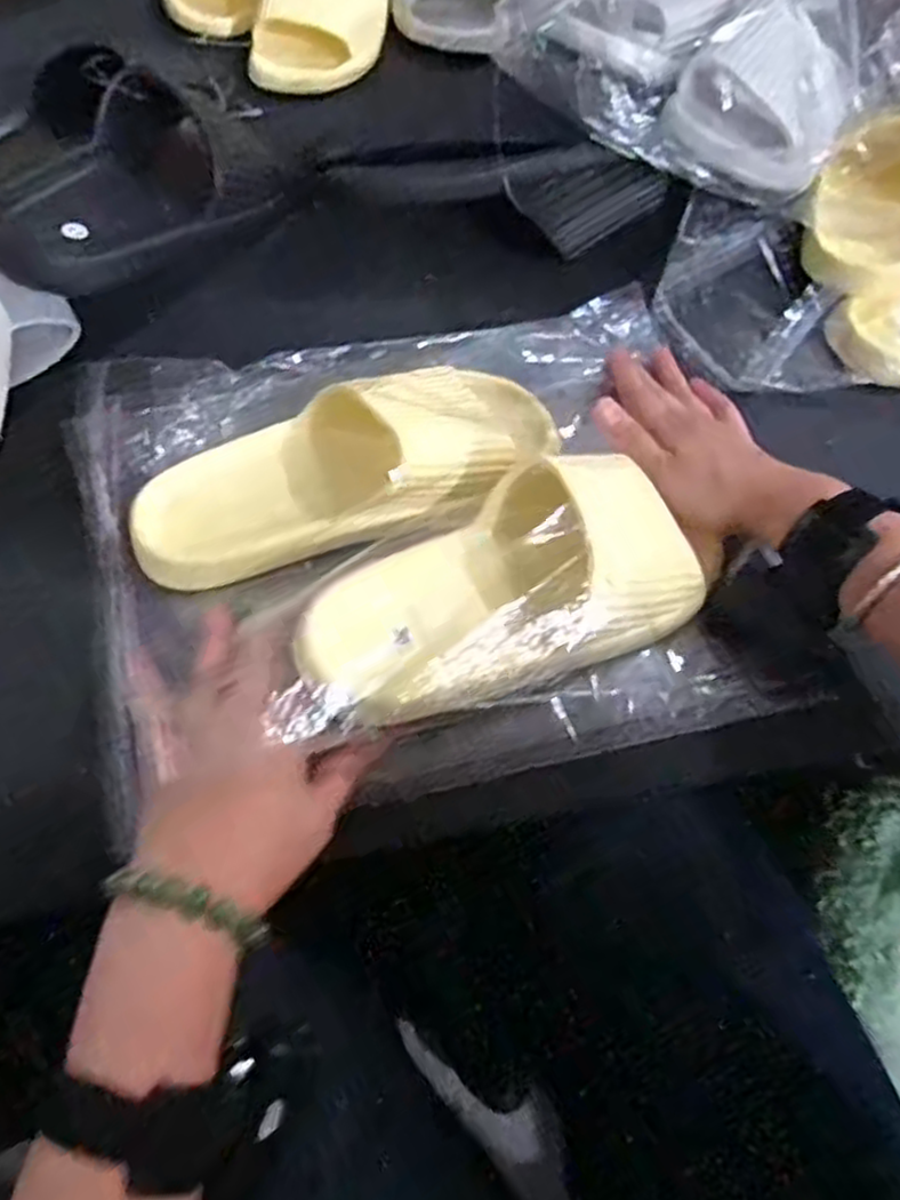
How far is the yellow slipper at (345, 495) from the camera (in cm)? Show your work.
Edge pixels: (130, 544), (535, 397)
Real size across the line of sight ≈ 24.3 cm
Size in pixels = √((535 - 130)² + (544 - 397)²) = 431 px
Focal length ≈ 820 px
Depth = focal length · real size / size in pixels = 820 · 24.3 / 431 = 46.2 cm
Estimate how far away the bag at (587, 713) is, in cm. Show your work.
Edge pixels: (109, 828), (809, 698)
Real size across the line of sight ≈ 39.7 cm
Size in pixels = √((809 - 109)² + (828 - 698)²) = 712 px
Depth = focal length · real size / size in pixels = 820 · 39.7 / 712 = 45.7 cm
